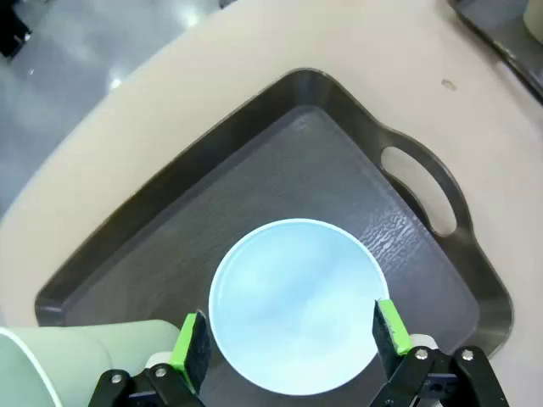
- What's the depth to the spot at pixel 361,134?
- About 23.9 cm
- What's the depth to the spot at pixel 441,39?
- About 25.4 cm
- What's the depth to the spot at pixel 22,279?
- About 29.9 cm
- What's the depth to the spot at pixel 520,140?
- About 22.2 cm
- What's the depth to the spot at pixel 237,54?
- About 29.1 cm
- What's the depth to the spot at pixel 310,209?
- About 24.4 cm
